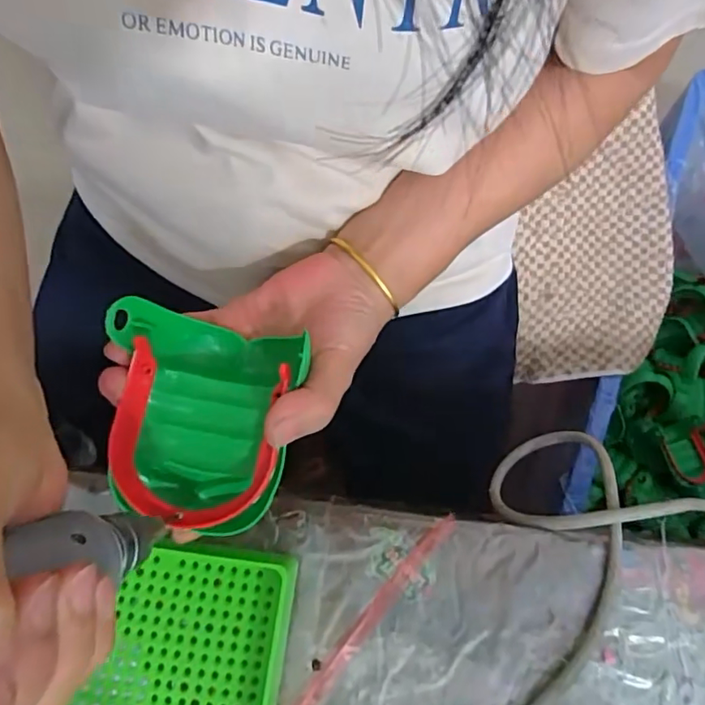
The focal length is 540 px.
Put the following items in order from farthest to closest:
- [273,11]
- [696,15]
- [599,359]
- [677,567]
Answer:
1. [599,359]
2. [677,567]
3. [696,15]
4. [273,11]

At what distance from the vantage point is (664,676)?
0.908ft

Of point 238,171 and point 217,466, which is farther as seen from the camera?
point 238,171

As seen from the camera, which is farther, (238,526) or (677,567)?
(677,567)

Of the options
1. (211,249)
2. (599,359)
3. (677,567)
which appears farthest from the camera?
(599,359)

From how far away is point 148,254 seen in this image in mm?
401

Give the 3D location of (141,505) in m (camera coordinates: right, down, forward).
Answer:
(-0.091, 0.066, 0.253)

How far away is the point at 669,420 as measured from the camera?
0.78 metres

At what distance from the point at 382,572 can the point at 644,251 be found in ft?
1.56

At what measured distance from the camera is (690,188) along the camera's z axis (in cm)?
65.1

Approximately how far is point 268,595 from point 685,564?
0.746 feet

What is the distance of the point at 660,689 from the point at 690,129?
0.62m

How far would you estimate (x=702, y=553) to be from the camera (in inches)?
11.46

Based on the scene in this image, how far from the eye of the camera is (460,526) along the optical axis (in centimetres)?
30.9

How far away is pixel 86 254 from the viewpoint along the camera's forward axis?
43.2 centimetres

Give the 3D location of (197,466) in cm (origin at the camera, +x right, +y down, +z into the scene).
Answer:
(-7.3, 5.4, 27.2)

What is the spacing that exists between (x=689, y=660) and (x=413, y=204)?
0.29 metres

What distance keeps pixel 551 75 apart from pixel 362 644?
32.6 cm

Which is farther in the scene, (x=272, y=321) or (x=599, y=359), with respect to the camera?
(x=599, y=359)

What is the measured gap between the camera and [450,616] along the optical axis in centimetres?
29.4

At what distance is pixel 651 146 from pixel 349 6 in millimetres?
503

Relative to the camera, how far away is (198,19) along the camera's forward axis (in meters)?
0.20

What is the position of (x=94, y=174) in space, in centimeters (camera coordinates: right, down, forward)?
(-16.5, -11.7, 36.0)
